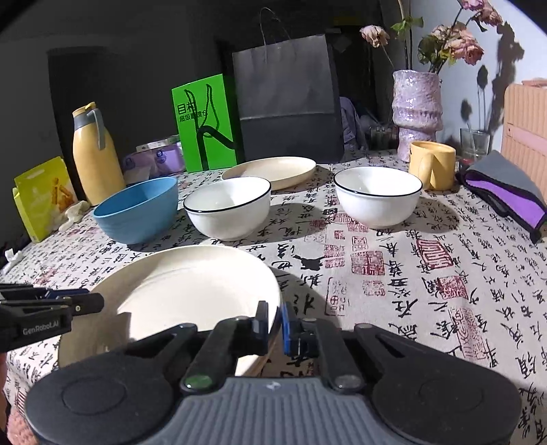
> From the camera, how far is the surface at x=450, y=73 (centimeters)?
About 72.1 cm.
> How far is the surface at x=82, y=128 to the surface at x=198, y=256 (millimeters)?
About 683 mm.
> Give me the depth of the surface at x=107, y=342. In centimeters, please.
About 16.6 cm.
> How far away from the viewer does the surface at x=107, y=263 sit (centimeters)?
About 32.9 cm.
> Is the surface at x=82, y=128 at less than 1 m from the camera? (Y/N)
Y.
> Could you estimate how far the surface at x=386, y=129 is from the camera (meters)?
About 1.812 m.
